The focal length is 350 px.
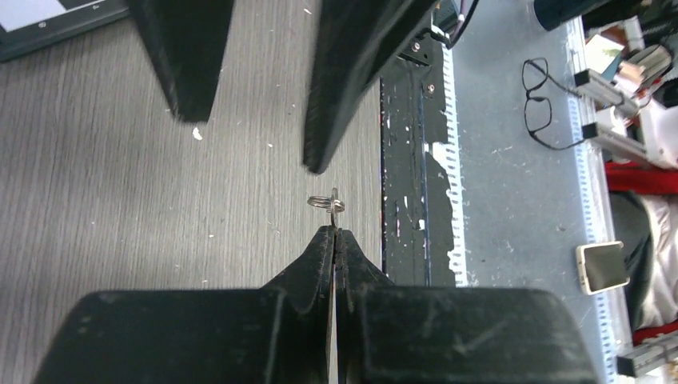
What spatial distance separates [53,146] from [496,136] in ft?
1.67

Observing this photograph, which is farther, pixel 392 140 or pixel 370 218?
pixel 392 140

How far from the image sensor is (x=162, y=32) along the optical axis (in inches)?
3.35

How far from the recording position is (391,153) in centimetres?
39.2

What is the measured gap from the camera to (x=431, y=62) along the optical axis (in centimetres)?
45.3

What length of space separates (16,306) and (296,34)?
311 millimetres

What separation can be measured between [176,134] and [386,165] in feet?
0.70

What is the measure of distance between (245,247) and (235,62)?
16.5cm

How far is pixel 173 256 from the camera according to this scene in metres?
0.26

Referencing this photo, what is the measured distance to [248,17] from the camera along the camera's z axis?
32.4cm

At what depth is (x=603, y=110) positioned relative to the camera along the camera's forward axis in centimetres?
73.7

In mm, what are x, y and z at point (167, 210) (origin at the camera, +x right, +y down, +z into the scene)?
(-129, 14, 259)

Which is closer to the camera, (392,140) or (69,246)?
(69,246)

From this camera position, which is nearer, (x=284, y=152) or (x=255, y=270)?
(x=255, y=270)

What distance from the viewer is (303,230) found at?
31.7 cm

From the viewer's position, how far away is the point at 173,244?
0.843ft

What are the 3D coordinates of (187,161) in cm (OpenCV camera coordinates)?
(-12.0, -2.5, 27.3)

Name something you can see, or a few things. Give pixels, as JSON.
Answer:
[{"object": "key ring", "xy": [326, 203]}]
